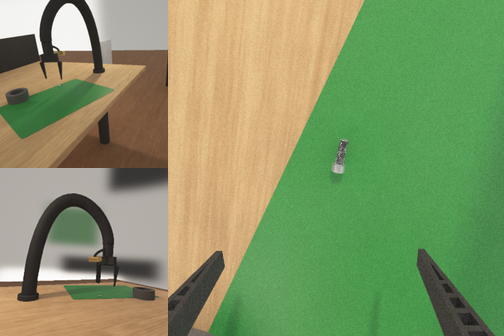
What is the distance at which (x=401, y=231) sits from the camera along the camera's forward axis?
0.202m

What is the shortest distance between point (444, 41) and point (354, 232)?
14.2 cm

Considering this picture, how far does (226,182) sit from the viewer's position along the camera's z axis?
19.5cm

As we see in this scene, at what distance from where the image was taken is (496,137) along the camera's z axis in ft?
0.594

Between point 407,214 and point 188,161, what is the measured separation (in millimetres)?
163

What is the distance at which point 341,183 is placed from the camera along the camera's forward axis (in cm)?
19.2

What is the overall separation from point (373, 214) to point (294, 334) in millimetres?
132

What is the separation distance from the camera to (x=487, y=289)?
216mm

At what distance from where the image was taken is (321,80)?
17.4cm

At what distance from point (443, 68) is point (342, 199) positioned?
0.109 metres

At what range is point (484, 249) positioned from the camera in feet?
0.675

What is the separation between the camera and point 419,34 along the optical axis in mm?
164

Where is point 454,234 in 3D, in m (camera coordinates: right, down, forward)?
(0.090, 0.050, 0.203)

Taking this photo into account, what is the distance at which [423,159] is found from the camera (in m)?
0.186

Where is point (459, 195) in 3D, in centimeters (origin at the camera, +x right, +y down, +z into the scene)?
(8.9, 2.0, 19.3)

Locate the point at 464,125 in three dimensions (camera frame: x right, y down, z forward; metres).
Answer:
(0.086, -0.028, 0.179)
